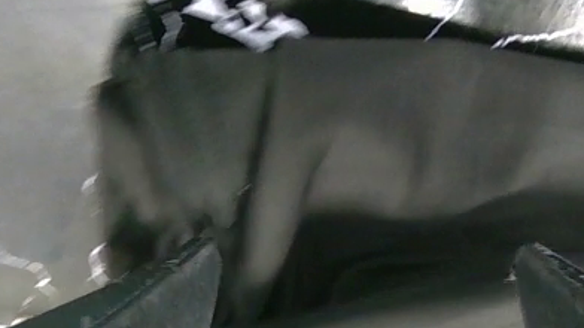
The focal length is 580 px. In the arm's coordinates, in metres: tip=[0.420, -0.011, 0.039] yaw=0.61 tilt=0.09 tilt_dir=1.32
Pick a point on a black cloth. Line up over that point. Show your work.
Black cloth: pixel (370, 179)
Spot straight below the gripper: (364, 203)
Gap right in the image ~ 0.001 m
Gap up in the image ~ 0.009 m
Image right, in the arm's axes = (cos(yaw), sin(yaw)) = (cos(0.61), sin(0.61)) = (0.820, 0.573)
Image up, in the arm's axes = (-sin(yaw), cos(yaw)) = (-0.573, 0.820)
Move = gap right * image right + gap up * image up = 0.001 * (0.820, 0.573) + 0.009 * (-0.573, 0.820) = (-0.004, 0.008) m
Goal = tip + move = (0.420, -0.011) + (-0.004, 0.008) = (0.416, -0.003) m
Distance to move = sqrt((-0.004)**2 + 0.008**2) = 0.009 m
Lined up to begin with (within 0.02 m)? 0.009 < 0.02, so yes
